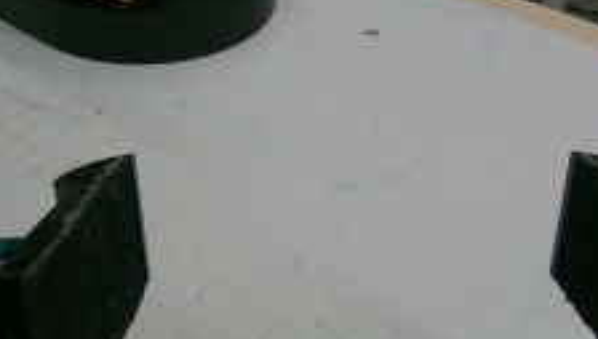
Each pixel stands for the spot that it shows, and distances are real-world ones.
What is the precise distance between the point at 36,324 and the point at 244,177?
0.578 ft

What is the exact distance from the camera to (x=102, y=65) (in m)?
0.30

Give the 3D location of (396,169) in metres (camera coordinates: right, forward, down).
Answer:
(0.043, 0.257, 0.000)

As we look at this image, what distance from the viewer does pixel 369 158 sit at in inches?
10.29

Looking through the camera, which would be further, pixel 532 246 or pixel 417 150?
pixel 417 150

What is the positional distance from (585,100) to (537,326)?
0.519 ft

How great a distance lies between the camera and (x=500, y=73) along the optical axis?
0.32 meters

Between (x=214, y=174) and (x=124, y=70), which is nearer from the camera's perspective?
(x=214, y=174)

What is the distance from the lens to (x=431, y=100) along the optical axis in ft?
0.98

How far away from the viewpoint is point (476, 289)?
0.689 feet

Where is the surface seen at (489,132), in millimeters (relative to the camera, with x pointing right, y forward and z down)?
(92, 282, -18)

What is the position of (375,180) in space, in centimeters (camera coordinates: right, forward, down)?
(3.3, 25.2, 0.5)

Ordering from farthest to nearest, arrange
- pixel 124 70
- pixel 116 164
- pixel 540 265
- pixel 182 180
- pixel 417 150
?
pixel 124 70 → pixel 417 150 → pixel 182 180 → pixel 540 265 → pixel 116 164

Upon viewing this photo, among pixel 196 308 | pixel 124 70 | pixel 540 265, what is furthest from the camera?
pixel 124 70

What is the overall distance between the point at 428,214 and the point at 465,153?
4.8cm

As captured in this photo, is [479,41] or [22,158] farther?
[479,41]

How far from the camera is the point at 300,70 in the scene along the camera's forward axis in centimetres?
31.0

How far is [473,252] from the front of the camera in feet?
0.73

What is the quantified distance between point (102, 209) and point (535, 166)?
0.22 m

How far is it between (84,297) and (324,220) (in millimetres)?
152

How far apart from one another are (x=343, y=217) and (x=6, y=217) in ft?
0.43

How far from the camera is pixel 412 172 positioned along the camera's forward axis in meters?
0.26

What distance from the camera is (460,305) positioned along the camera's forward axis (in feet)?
0.67
